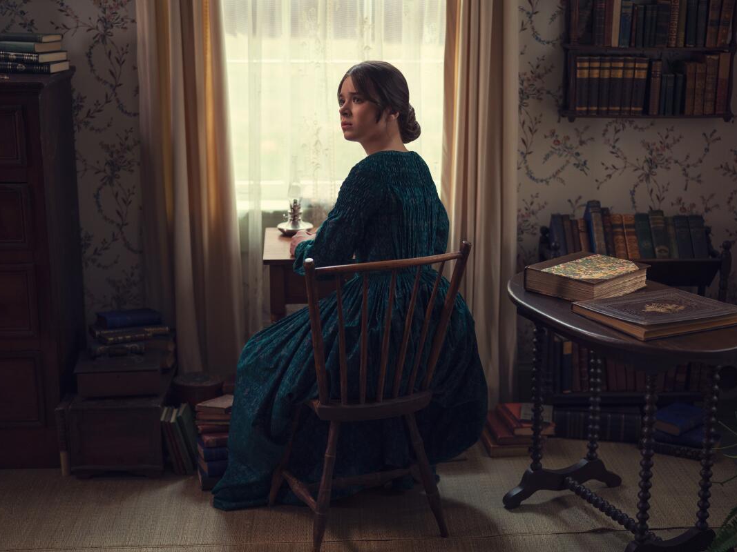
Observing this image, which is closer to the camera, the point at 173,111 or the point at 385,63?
the point at 385,63

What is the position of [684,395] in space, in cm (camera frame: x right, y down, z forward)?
(122, 46, 337)

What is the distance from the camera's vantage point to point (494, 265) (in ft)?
11.1

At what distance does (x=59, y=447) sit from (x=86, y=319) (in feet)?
2.10

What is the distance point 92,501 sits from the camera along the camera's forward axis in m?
2.81

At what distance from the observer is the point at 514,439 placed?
3.16 metres

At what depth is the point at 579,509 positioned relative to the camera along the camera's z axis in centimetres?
276

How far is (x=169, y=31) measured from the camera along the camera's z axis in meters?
3.11

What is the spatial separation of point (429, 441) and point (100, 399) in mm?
1104

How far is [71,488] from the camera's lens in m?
2.89

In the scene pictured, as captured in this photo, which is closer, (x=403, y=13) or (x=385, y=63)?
(x=385, y=63)

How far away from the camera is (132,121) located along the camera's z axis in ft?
10.8

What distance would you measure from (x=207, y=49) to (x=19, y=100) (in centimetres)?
73

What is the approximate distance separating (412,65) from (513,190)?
1.98ft

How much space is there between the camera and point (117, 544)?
2.55m

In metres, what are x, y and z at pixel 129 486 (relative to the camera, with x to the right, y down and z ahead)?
(-0.79, 0.70, 2.91)

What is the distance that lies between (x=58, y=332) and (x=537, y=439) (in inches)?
63.0

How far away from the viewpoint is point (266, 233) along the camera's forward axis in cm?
324

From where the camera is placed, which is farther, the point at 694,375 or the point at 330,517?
the point at 694,375

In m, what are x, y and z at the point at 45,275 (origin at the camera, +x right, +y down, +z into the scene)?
(-1.05, 0.00, 2.87)

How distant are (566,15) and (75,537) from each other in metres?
2.45
